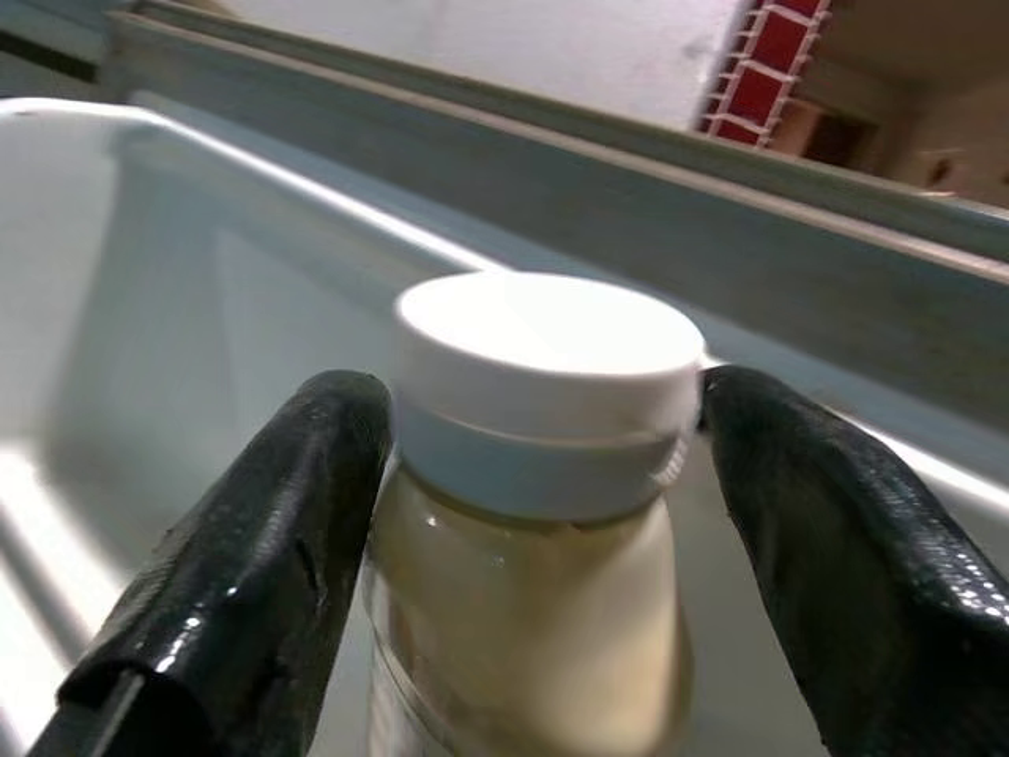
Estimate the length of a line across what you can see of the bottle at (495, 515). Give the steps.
Physical span ≈ 3.9 cm
Edge pixels: (376, 511), (669, 523)
Span in the image = √((669 - 376)² + (523 - 511)²) = 293 px
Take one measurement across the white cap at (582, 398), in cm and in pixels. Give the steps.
Physical span ≈ 3.9 cm
Edge pixels: (395, 386), (697, 406)
Span in the image = √((697 - 395)² + (406 - 386)²) = 303 px
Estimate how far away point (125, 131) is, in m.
0.193
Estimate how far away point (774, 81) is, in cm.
87.8
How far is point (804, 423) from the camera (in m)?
0.077
